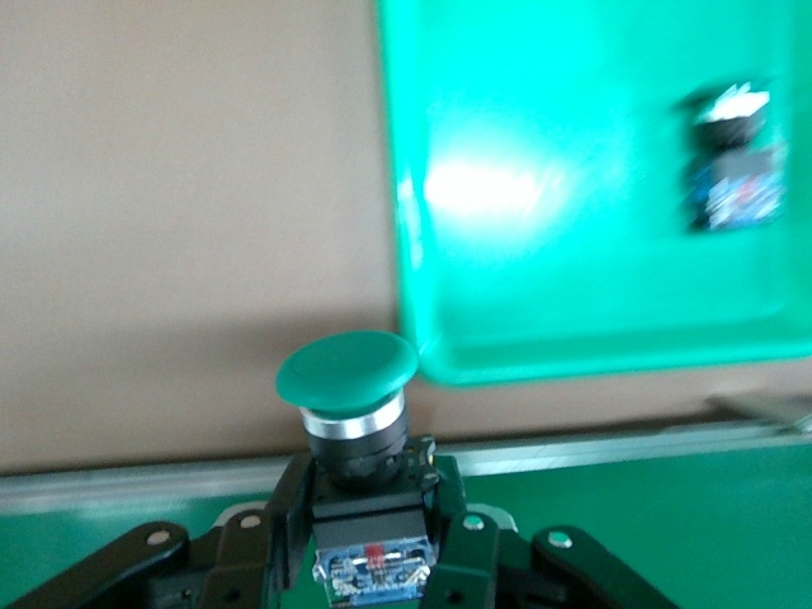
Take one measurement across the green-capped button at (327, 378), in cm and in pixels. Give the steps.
True size ≈ 4.0 cm
Endpoints: (276, 388), (416, 362)
Size in pixels = √((416 - 276)² + (388 - 362)²) = 142 px
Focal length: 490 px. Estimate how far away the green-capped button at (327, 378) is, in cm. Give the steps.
Depth = focal length · true size / size in pixels = 490 · 4.0 / 142 = 13.8 cm
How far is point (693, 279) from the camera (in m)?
0.293
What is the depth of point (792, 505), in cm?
23.9
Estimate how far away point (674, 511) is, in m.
0.237
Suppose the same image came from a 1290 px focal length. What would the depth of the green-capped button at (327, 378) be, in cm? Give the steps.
Depth = focal length · true size / size in pixels = 1290 · 4.0 / 142 = 36.3 cm
